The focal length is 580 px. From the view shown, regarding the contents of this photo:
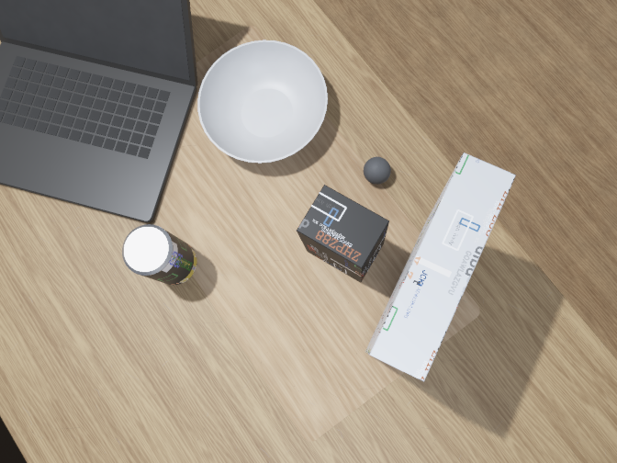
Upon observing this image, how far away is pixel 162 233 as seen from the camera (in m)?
0.737

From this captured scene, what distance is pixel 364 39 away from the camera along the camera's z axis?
1.720m

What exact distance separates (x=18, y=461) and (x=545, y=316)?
84.6 cm

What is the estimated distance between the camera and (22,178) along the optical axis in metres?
0.888

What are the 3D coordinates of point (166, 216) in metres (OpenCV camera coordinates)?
(-0.212, -0.023, 0.869)

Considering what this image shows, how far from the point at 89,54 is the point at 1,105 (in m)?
0.161

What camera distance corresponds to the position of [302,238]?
72.5 centimetres

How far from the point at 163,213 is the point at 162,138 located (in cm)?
11.5

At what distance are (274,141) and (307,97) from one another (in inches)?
3.23

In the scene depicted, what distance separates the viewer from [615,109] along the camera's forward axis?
1.615m

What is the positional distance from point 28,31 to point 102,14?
150 mm

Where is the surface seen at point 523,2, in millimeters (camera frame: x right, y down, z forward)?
(636, -677, 1701)

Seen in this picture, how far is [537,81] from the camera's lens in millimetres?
1650

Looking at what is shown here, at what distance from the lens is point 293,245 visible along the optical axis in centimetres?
84.5

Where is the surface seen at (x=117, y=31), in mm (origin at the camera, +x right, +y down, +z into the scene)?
(-281, -295, 858)

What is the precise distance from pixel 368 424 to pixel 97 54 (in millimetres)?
684

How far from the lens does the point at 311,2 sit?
36.22 inches

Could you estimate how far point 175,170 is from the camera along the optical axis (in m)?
0.883
